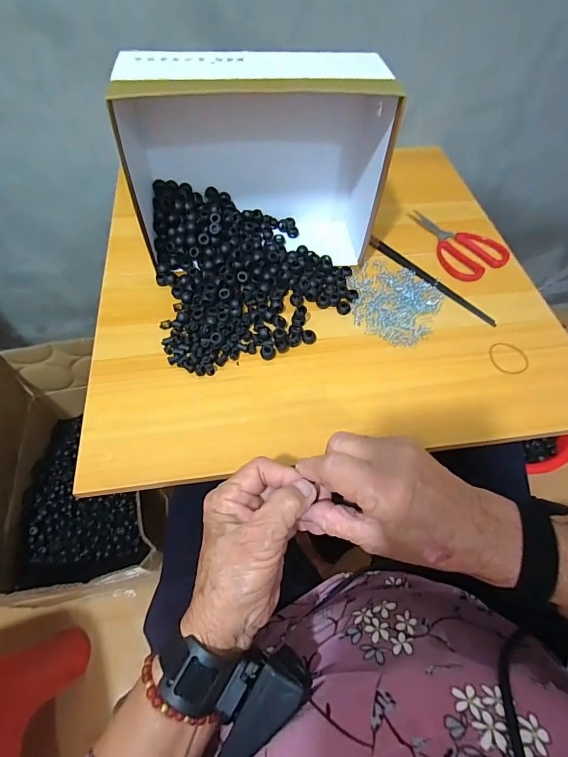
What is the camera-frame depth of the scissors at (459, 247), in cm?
58.7
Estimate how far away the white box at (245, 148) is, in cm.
49.6
